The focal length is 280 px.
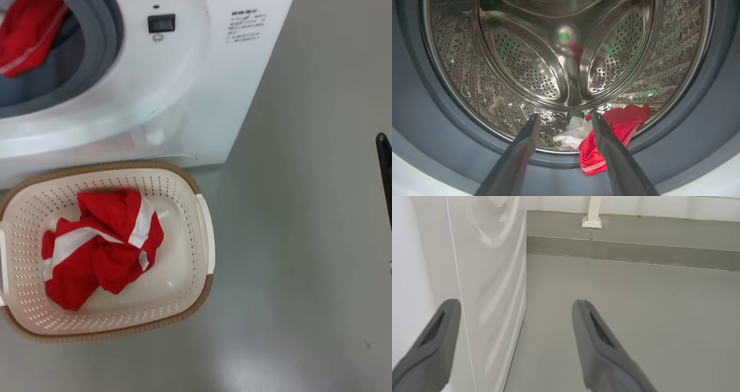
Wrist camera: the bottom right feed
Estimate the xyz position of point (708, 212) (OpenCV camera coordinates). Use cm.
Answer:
(57.6, -33.4, 128.1)

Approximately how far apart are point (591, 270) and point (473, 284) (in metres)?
0.754

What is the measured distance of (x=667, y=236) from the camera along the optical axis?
1.133 m

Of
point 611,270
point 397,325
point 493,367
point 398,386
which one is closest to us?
point 398,386

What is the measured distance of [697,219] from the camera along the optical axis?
51.07 inches

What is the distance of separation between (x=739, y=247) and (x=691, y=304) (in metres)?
0.347

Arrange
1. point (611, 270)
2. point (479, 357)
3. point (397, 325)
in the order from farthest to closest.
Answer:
point (611, 270) > point (479, 357) > point (397, 325)

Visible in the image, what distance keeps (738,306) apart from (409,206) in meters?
0.972

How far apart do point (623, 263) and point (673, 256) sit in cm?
16.9

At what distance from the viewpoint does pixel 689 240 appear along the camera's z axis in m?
1.116

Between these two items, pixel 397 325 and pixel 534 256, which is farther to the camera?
pixel 534 256

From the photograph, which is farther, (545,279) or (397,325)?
(545,279)

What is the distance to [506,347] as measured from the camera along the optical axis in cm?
56.7

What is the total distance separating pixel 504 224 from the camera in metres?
0.442

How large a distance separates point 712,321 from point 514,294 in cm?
57.8

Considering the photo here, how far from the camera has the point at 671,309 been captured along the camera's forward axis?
0.894 meters

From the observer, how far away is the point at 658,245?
107.5 cm

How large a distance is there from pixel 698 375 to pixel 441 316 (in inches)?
28.18

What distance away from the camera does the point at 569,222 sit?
1.206 meters

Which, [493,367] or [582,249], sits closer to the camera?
[493,367]

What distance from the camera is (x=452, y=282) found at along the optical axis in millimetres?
254

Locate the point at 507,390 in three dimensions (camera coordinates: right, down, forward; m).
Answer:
(-0.125, 0.206, 0.596)

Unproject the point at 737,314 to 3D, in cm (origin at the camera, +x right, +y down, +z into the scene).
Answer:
(47.5, 5.8, 90.4)
